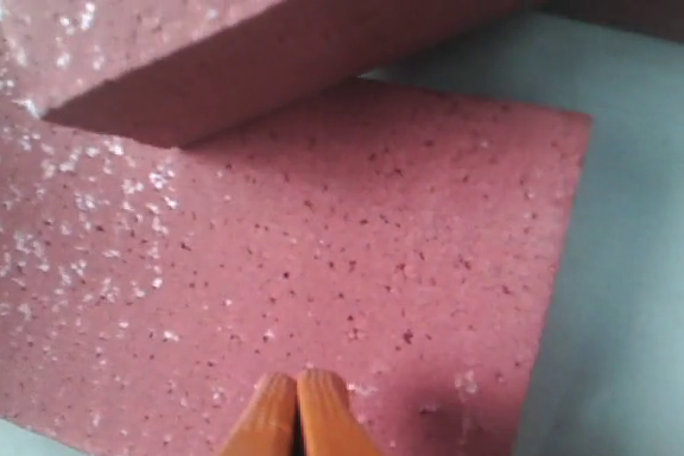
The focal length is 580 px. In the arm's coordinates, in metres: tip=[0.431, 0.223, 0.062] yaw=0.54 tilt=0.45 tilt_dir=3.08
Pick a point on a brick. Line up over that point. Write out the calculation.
Brick: pixel (368, 234)
Going straight down, the gripper lands at: (344, 372)
Offset right in the image ≈ 0.004 m
Offset up in the image ≈ 0.036 m
Image right, in the arm's axes = (cos(yaw), sin(yaw)) = (cos(0.54), sin(0.54)) = (0.858, 0.514)
Image up, in the arm's axes = (-sin(yaw), cos(yaw)) = (-0.514, 0.858)
Move = offset right × image right + offset up × image up = 0.004 × (0.858, 0.514) + 0.036 × (-0.514, 0.858) = (-0.015, 0.033) m
Target = tip + move = (0.431, 0.223) + (-0.015, 0.033) = (0.416, 0.256) m
Length of the move = √((-0.015)² + 0.033²) = 0.036 m
Lined up before moving (within 0.02 m)? 0.036 ≥ 0.02, so no
